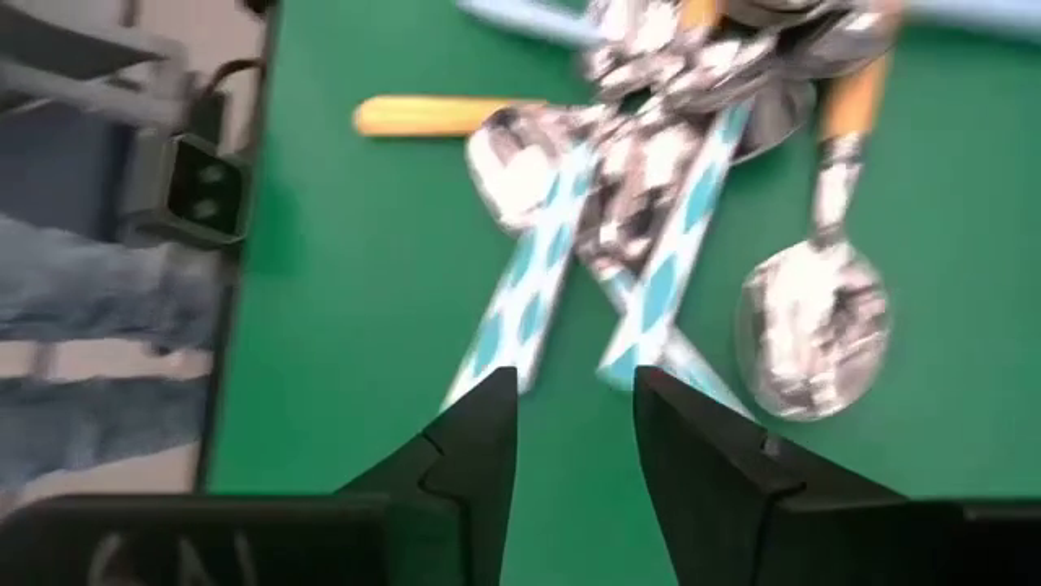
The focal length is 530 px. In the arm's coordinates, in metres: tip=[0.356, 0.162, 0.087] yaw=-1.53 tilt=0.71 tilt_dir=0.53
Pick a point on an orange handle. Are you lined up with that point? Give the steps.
Orange handle: pixel (387, 114)
Spot straight below the gripper: (645, 408)
Offset right in the image ≈ -0.111 m
Offset up in the image ≈ 0.137 m
Image right, in the arm's axes = (cos(yaw), sin(yaw)) = (cos(-1.53), sin(-1.53)) = (0.041, -0.999)
Image up, in the arm's axes = (-sin(yaw), cos(yaw)) = (0.999, 0.041)
Move = offset right × image right + offset up × image up = -0.111 × (0.041, -0.999) + 0.137 × (0.999, 0.041) = (0.132, 0.117) m
Goal = tip + move = (0.356, 0.162) + (0.132, 0.117) = (0.488, 0.279) m
Distance to move = √(0.132² + 0.117²) = 0.176 m
Lined up (within 0.02 m)? 0.176 ≥ 0.02, so no
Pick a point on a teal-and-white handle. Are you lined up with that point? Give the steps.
Teal-and-white handle: pixel (518, 316)
Spot straight below the gripper: (645, 408)
Offset right in the image ≈ -0.043 m
Offset up in the image ≈ 0.034 m
Image right, in the arm's axes = (cos(yaw), sin(yaw)) = (cos(-1.53), sin(-1.53)) = (0.041, -0.999)
Image up, in the arm's axes = (-sin(yaw), cos(yaw)) = (0.999, 0.041)
Move = offset right × image right + offset up × image up = -0.043 × (0.041, -0.999) + 0.034 × (0.999, 0.041) = (0.032, 0.044) m
Goal = tip + move = (0.356, 0.162) + (0.032, 0.044) = (0.388, 0.206) m
Distance to move = √(0.032² + 0.044²) = 0.054 m
Lined up (within 0.02 m)? 0.054 ≥ 0.02, so no
